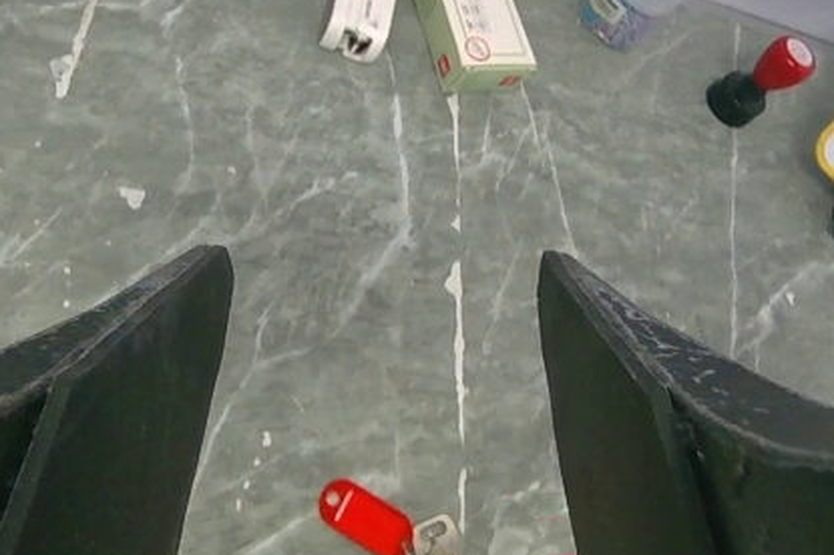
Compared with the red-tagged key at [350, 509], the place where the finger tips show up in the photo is higher.
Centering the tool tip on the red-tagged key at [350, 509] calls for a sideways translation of 3.1 centimeters to the left.
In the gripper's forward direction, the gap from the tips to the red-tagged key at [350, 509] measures 3.2 centimeters.
